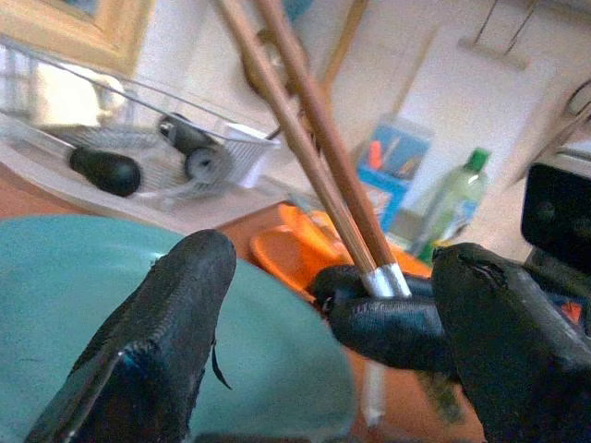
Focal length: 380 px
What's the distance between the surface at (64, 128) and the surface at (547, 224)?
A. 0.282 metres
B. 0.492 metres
B
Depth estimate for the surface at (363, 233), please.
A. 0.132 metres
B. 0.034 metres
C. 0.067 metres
A
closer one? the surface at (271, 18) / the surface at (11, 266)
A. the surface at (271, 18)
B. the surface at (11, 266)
A
